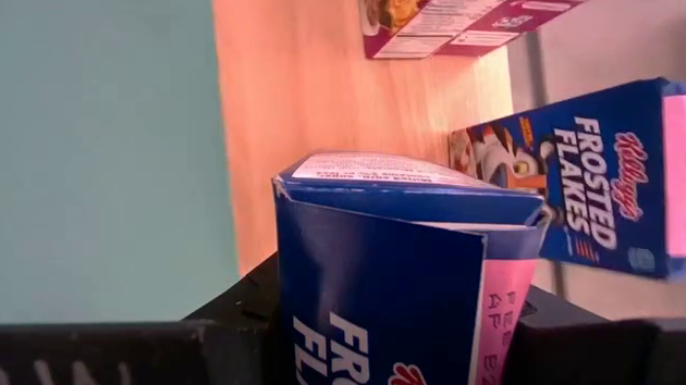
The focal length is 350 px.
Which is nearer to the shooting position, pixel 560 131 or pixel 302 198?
pixel 302 198

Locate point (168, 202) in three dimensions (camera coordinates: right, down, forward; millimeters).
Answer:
(-152, 9, 317)

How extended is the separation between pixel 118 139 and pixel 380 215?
0.32 m

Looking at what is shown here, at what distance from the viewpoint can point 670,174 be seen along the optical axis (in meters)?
0.12

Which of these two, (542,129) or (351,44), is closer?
(542,129)

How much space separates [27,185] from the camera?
0.29m

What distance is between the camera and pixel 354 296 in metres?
0.06

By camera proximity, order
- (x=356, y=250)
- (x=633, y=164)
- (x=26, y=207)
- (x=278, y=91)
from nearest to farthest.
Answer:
1. (x=356, y=250)
2. (x=633, y=164)
3. (x=278, y=91)
4. (x=26, y=207)

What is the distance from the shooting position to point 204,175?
1.070 ft

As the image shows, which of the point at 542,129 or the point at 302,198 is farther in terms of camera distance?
the point at 542,129

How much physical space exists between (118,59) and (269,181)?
218 mm

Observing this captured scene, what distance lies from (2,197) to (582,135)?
38.8 cm

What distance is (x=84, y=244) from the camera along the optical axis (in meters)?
0.30

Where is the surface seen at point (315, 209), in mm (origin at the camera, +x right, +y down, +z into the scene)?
(-5, 3, 62)

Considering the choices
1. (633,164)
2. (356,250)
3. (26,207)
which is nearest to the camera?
(356,250)

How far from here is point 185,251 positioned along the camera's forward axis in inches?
12.61

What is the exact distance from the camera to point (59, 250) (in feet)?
0.96

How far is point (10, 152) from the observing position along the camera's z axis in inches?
11.23

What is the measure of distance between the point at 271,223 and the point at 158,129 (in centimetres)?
18.7

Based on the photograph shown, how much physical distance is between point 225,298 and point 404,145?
0.551ft

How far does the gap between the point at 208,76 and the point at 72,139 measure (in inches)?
4.77

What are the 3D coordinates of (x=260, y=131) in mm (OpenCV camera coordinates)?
(-44, -33, 194)

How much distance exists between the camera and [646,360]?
0.128ft
